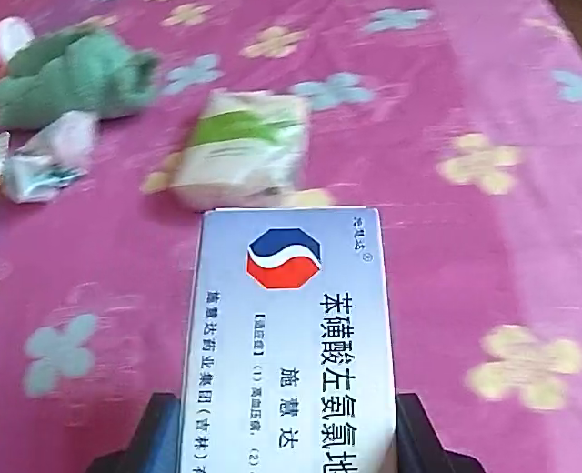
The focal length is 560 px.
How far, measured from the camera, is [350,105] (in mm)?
293

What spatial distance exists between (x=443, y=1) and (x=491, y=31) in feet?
0.17

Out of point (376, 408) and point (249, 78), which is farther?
point (249, 78)

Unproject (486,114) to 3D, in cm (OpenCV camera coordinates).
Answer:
(10.1, -6.4, 27.4)

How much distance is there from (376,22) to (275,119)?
0.434ft

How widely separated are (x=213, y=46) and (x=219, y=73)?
0.04 metres

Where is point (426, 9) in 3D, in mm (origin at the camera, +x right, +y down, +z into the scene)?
(93, -155, 353)

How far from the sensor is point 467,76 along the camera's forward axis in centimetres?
29.7

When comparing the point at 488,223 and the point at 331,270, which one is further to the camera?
the point at 488,223

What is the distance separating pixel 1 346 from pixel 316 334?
17.8 cm

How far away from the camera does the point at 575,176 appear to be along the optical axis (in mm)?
239

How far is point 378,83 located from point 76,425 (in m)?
0.23

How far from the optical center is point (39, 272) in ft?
0.83

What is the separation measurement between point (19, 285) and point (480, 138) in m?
0.24

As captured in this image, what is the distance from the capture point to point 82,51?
11.55 inches

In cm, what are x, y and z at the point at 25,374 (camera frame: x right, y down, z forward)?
(-11.3, 5.8, 21.5)

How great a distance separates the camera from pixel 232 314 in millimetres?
123

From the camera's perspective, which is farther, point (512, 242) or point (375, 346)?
point (512, 242)

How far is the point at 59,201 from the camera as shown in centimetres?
28.3

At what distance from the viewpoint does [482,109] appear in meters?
0.28

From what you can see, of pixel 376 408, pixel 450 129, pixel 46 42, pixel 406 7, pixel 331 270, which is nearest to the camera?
pixel 376 408

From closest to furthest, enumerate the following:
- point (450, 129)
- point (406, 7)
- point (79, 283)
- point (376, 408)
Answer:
point (376, 408)
point (79, 283)
point (450, 129)
point (406, 7)

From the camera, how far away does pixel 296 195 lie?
25.6 centimetres
